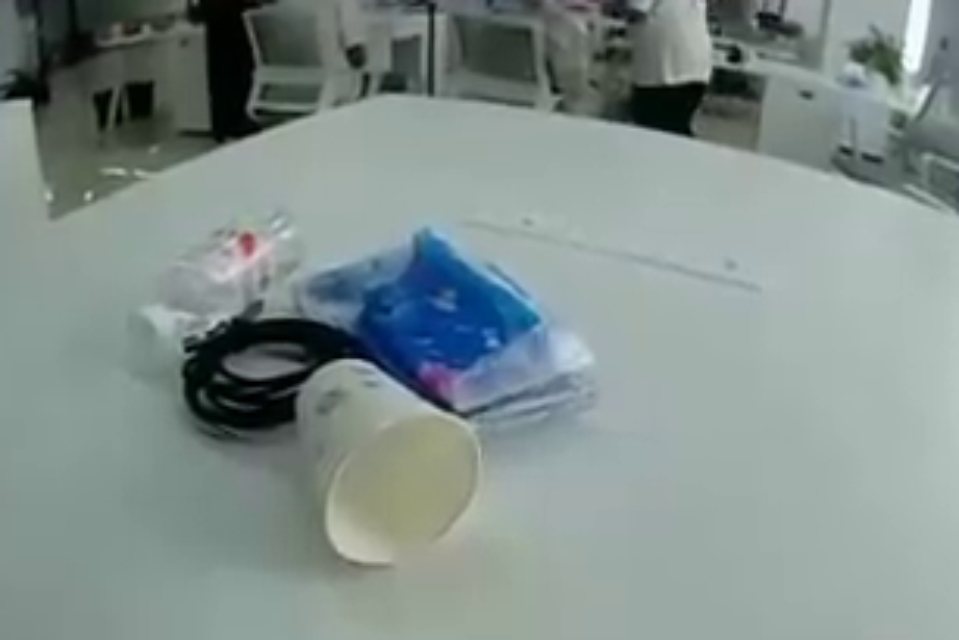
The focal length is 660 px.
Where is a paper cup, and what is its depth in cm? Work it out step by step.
Position in the image: (395, 466)
Endpoints: (313, 476), (473, 433)
Size in the image = √((473 - 313)² + (476 - 433)²) = 166 px
Physical size ≈ 6.8 cm
Distance from the camera = focal length × physical size / size in the image = 660 × 6.8 / 166 = 27.0 cm
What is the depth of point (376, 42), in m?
2.934
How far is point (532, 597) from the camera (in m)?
0.273
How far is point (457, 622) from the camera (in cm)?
26.0
